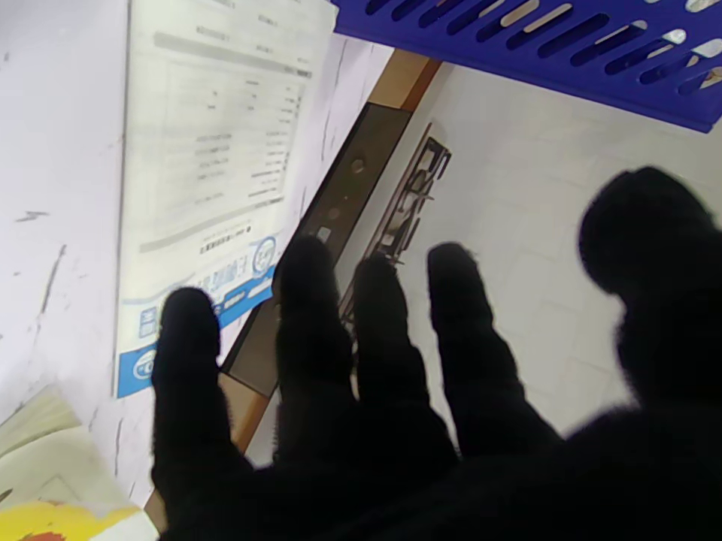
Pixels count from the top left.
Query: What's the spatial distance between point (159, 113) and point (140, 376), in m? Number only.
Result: 0.204
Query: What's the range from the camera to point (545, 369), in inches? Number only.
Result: 22.1
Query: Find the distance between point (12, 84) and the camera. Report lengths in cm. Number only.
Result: 16.1
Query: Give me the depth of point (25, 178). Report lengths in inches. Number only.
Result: 7.1
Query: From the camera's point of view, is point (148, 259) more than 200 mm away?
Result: yep
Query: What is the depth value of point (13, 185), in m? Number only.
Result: 0.177
